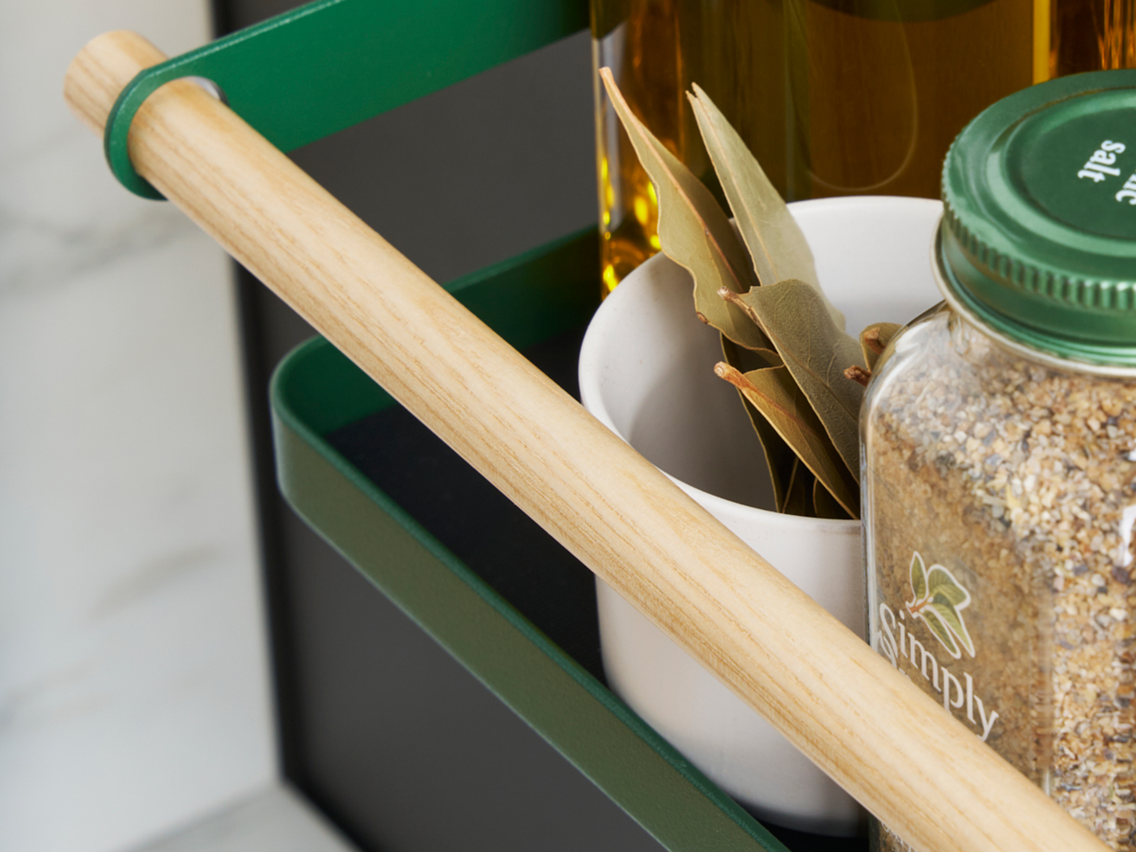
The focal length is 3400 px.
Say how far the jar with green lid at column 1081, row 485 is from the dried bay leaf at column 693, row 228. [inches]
about 3.4 inches
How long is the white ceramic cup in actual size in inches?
about 2.9 inches
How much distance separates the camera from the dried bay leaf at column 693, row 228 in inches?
about 16.2 inches
